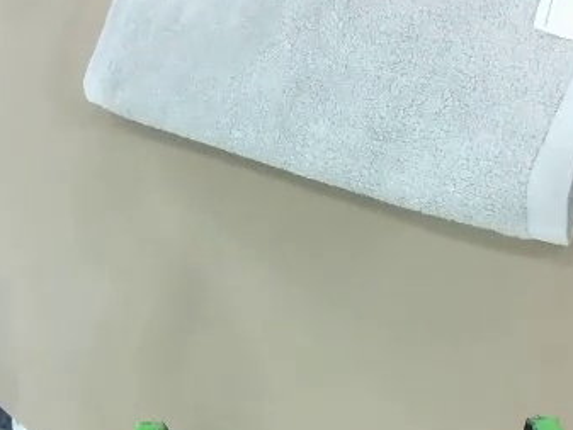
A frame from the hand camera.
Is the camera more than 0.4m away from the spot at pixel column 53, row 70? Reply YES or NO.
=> YES
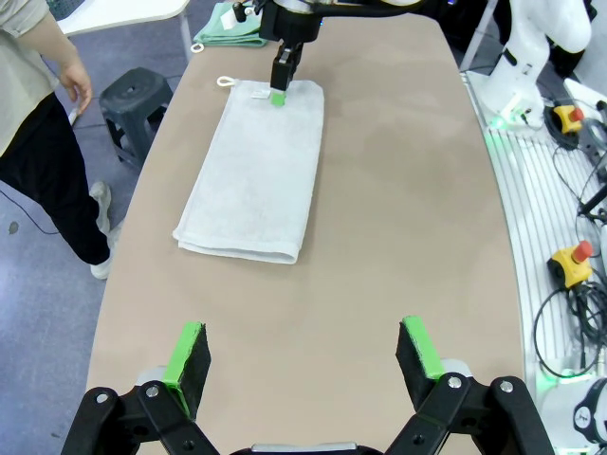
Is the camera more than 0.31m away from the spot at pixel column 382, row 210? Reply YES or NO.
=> YES
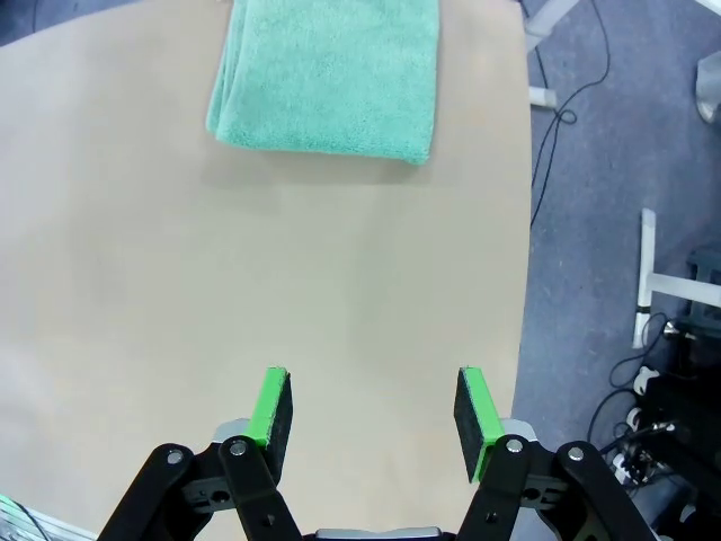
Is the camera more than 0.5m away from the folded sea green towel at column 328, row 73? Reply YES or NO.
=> NO
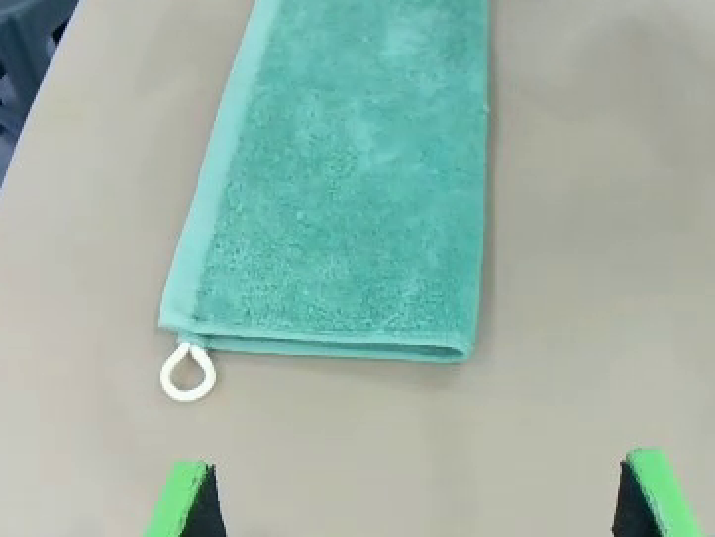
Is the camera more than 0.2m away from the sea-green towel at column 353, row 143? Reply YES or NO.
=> YES
